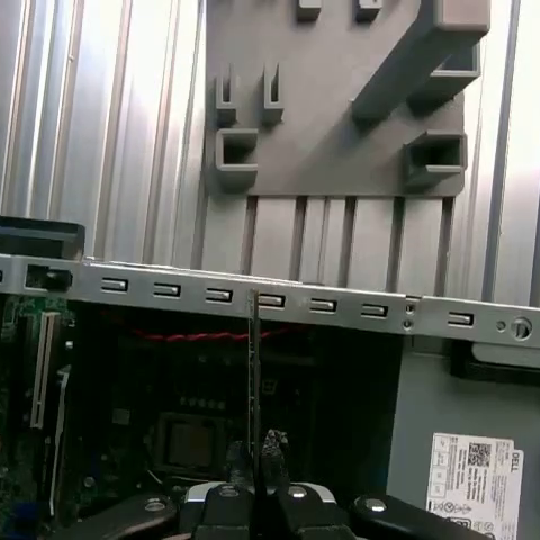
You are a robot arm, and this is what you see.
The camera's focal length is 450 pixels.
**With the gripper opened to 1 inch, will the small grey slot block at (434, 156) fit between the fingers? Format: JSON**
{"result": false}

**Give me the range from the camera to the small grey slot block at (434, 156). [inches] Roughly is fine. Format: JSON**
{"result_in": 13}

